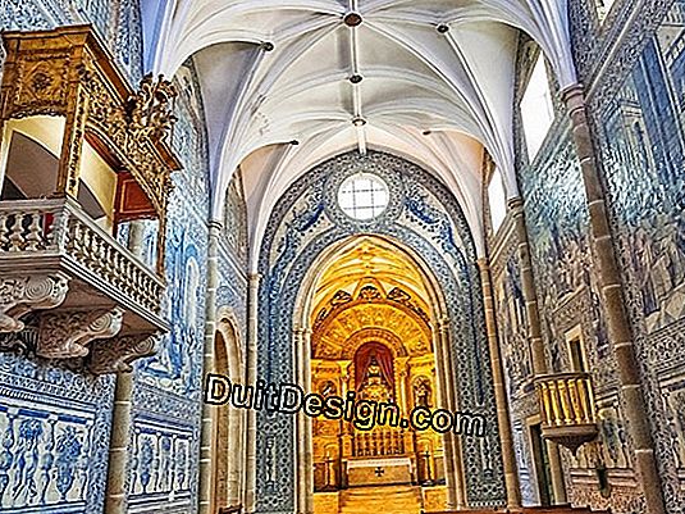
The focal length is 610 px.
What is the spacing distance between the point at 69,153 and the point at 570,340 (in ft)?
25.9

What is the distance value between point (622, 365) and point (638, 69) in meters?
3.56

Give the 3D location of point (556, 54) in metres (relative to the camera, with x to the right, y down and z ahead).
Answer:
(3.26, -3.08, 9.28)

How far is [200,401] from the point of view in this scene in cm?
1125

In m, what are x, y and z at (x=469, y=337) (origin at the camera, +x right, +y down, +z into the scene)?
(3.40, 2.16, 16.39)

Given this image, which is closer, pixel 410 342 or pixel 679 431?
pixel 679 431

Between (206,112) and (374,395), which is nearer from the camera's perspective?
(206,112)

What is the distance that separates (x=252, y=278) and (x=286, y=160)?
129 inches

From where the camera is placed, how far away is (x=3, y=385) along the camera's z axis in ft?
17.6

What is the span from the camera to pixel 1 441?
5.33 meters

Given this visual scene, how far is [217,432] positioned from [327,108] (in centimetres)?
818

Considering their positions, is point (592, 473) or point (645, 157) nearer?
point (645, 157)

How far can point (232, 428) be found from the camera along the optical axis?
47.5 feet

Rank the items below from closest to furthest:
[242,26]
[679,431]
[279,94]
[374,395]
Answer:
[679,431] → [242,26] → [279,94] → [374,395]

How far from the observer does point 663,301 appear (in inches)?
266

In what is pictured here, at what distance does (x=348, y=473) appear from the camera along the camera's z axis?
2734cm

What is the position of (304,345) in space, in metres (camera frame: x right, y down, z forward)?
(-1.06, 2.44, 16.94)

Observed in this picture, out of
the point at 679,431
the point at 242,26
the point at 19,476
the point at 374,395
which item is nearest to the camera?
the point at 19,476

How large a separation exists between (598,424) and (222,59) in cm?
965

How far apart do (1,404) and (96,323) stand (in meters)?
1.02

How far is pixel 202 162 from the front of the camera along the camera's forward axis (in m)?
12.6

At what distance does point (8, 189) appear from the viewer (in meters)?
7.87

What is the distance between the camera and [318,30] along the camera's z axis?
41.1 feet
